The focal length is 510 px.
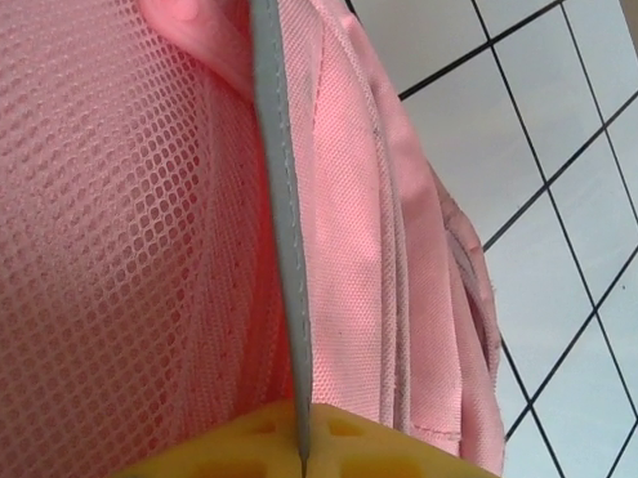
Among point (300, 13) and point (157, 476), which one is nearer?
point (157, 476)

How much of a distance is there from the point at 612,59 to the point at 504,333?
26.0 centimetres

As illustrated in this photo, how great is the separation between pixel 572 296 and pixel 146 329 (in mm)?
334

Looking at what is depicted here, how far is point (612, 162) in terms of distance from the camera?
0.405 m

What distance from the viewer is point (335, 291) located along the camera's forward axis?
119 mm

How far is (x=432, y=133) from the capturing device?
283 millimetres

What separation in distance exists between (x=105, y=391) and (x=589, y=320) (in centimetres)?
36.1

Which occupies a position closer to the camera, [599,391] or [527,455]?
[527,455]

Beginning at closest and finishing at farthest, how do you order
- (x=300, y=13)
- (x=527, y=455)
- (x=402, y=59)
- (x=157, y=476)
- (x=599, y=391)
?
(x=157, y=476) → (x=300, y=13) → (x=402, y=59) → (x=527, y=455) → (x=599, y=391)

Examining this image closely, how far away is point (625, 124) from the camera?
42.2 cm

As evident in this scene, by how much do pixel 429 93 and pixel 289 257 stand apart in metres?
0.227

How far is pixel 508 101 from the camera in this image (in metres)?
0.329

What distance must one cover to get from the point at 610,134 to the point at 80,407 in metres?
0.432

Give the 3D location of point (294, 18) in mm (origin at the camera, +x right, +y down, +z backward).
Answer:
(-5, -48, -112)

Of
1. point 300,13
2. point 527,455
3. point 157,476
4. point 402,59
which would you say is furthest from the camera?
point 527,455

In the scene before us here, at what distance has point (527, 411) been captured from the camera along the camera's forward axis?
0.314 m

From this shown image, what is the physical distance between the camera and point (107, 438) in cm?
8.5

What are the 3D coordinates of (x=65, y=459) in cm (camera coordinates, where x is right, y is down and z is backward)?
(-4.1, 3.6, -8.0)

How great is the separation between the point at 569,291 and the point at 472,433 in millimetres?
228

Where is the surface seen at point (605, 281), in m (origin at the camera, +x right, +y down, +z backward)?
(0.209, 0.031, -0.382)

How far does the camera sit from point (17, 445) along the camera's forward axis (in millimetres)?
77

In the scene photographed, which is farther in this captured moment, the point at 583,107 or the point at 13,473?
the point at 583,107

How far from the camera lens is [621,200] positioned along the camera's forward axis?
40.8cm
